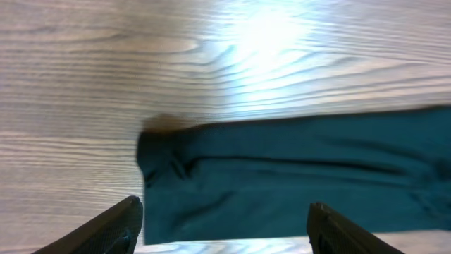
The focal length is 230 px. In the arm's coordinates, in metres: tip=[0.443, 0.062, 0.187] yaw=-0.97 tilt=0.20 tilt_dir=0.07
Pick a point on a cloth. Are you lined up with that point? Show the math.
Cloth: pixel (237, 175)
Where the gripper would land: (210, 110)
Error right in the picture ≈ 0.035 m
Error up in the picture ≈ -0.087 m
Picture right, in the arm's axes = (cos(yaw), sin(yaw)) = (cos(-0.97), sin(-0.97)) = (0.565, -0.825)
Picture up, in the arm's axes = (-sin(yaw), cos(yaw)) = (0.825, 0.565)
Move = error right * picture right + error up * picture up = 0.035 * (0.565, -0.825) + (-0.087) * (0.825, 0.565) = (-0.052, -0.078) m
Goal = tip + move = (0.443, 0.062) + (-0.052, -0.078) = (0.391, -0.016) m
Length of the move = sqrt((-0.052)^2 + (-0.078)^2) = 0.094 m
Lined up (within 0.02 m)? 0.094 >= 0.02, so no
